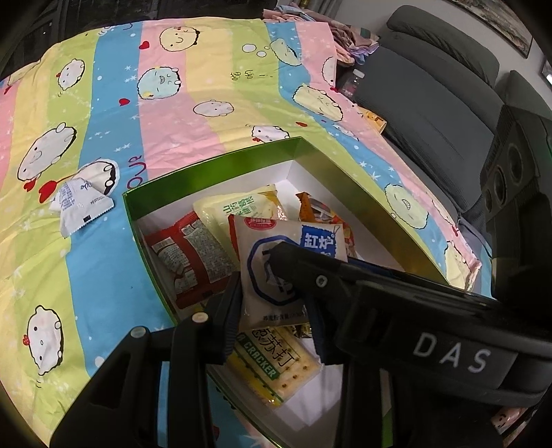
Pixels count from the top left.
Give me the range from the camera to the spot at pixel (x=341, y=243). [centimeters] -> The spot at pixel (x=341, y=243) sits about 14 cm away.
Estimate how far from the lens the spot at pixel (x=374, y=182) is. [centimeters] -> Roughly 36 cm.
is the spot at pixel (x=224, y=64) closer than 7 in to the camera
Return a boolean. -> False
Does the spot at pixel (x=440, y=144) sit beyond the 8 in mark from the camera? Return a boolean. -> True
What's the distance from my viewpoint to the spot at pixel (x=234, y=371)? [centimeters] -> I'd say 12 cm.
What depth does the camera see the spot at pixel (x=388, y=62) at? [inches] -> It's 21 in away.
